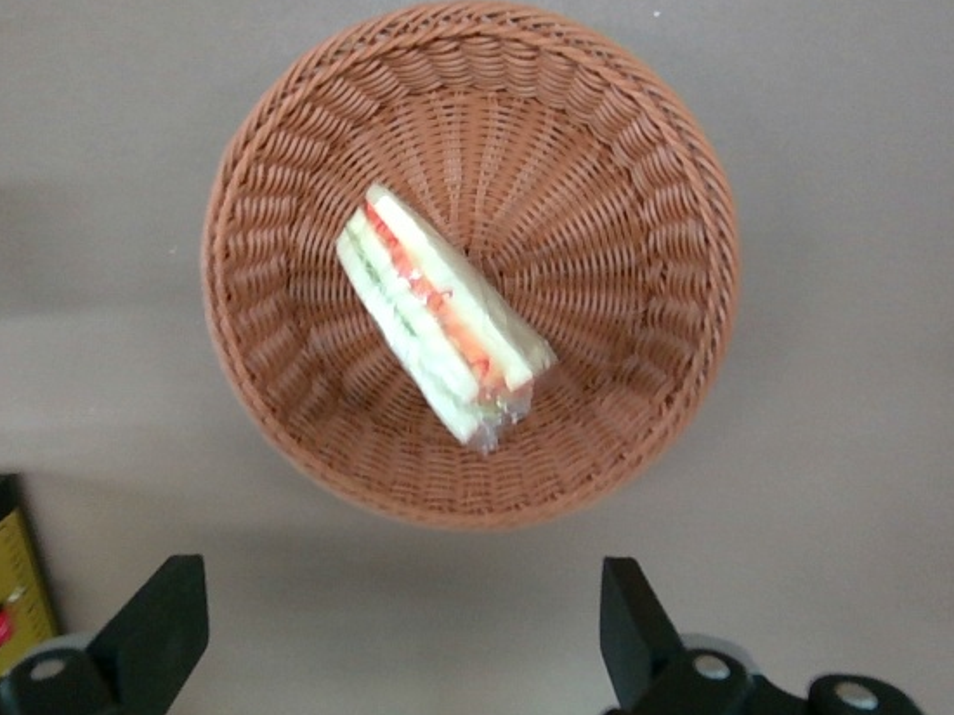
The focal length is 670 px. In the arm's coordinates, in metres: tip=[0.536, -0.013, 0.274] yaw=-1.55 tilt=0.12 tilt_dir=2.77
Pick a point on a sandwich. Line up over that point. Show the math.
Sandwich: pixel (441, 318)
Going straight down, the gripper lands at: (446, 372)
Gap right in the picture ≈ -0.003 m
Gap up in the picture ≈ 0.022 m
Picture right, in the arm's axes = (cos(yaw), sin(yaw)) = (cos(-1.55), sin(-1.55)) = (0.021, -1.000)
Picture up, in the arm's axes = (-sin(yaw), cos(yaw)) = (1.000, 0.021)
Move = gap right × picture right + gap up × picture up = -0.003 × (0.021, -1.000) + 0.022 × (1.000, 0.021) = (0.022, 0.003) m
Target = tip + move = (0.536, -0.013) + (0.022, 0.003) = (0.558, -0.010) m
Distance to move = √(0.022² + 0.003²) = 0.022 m
Already lined up (within 0.02 m)? 0.022 ≥ 0.02, so no
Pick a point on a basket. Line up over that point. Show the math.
Basket: pixel (628, 186)
Going straight down, the gripper lands at: (446, 372)
Gap right in the picture ≈ 0.101 m
Gap up in the picture ≈ 0.079 m
Picture right, in the arm's axes = (cos(yaw), sin(yaw)) = (cos(-1.55), sin(-1.55)) = (0.021, -1.000)
Picture up, in the arm's axes = (-sin(yaw), cos(yaw)) = (1.000, 0.021)
Move = gap right × picture right + gap up × picture up = 0.101 × (0.021, -1.000) + 0.079 × (1.000, 0.021) = (0.081, -0.099) m
Target = tip + move = (0.536, -0.013) + (0.081, -0.099) = (0.617, -0.112) m
Distance to move = √(0.081² + (-0.099)²) = 0.128 m
Already lined up (within 0.02 m)? 0.128 ≥ 0.02, so no
